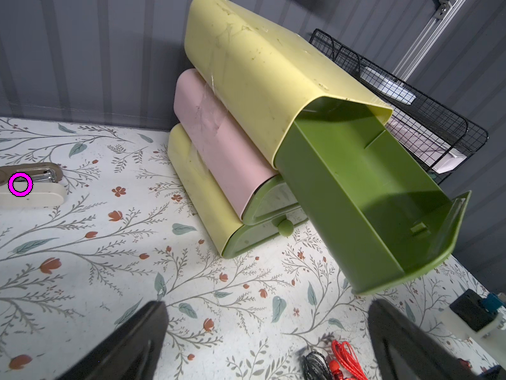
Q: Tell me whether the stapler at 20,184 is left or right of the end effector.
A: left
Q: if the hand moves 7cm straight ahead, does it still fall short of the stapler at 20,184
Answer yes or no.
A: yes
